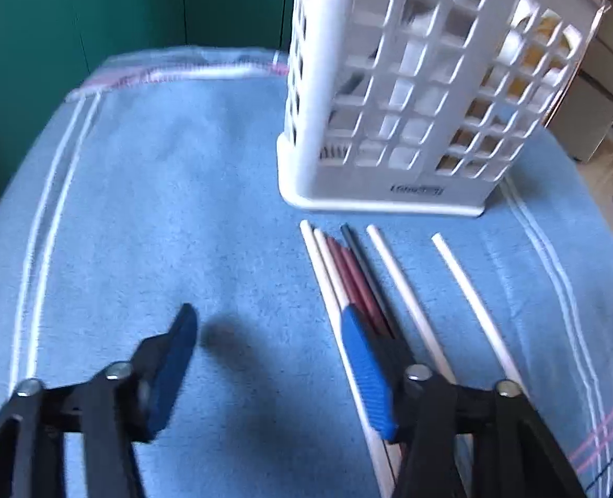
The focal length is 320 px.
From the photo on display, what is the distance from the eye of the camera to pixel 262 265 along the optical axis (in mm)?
148

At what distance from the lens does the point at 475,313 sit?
15.1cm

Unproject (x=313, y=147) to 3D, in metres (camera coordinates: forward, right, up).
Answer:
(0.137, 0.004, 0.044)

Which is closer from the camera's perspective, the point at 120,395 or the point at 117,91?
the point at 120,395

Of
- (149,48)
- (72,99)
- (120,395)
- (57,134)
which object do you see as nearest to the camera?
(120,395)

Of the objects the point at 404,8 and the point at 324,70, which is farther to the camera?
the point at 324,70

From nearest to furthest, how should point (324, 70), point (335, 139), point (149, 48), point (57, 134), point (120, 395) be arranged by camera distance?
point (120, 395) → point (324, 70) → point (335, 139) → point (57, 134) → point (149, 48)

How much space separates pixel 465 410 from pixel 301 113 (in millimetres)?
122

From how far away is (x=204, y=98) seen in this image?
205 millimetres

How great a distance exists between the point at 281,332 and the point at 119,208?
10.6 cm

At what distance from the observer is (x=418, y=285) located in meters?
0.155

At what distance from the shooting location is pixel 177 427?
0.103 metres

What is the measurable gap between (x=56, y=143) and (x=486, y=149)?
0.890 feet

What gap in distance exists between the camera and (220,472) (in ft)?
0.316

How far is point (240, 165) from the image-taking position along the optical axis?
17.7 centimetres

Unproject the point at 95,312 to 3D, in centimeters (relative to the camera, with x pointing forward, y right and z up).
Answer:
(11.9, -9.2, -3.0)

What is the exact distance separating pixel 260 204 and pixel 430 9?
4.86 inches

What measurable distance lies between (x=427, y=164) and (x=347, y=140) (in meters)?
0.046

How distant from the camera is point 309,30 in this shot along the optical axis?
0.096m

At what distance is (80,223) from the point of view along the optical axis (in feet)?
0.457

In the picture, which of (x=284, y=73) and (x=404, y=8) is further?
(x=284, y=73)

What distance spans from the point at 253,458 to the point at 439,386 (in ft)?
0.243

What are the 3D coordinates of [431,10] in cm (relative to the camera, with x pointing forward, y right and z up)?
(8.2, 4.6, 8.0)
